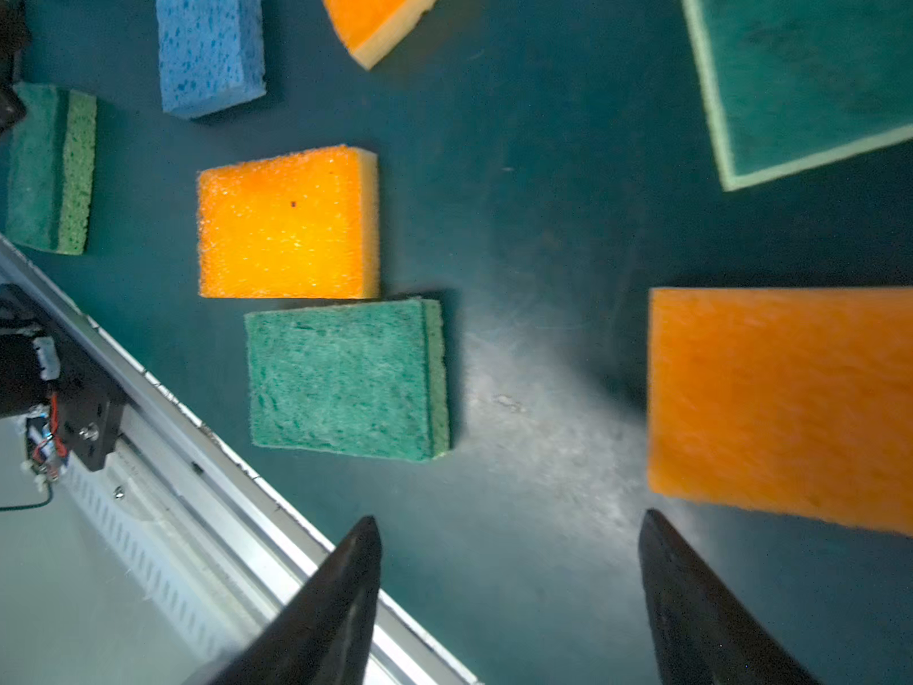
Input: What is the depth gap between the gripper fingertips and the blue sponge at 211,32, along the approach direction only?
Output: Something like 20.8 cm.
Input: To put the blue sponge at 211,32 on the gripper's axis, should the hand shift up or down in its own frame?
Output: In the end effector's frame, pointing straight at the blue sponge at 211,32 requires the gripper to move up.
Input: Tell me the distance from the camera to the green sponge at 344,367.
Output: Its depth is about 19.6 cm.
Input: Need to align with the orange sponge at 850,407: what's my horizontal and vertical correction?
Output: 10.5 cm to the right and 1.4 cm up to line up with the orange sponge at 850,407.
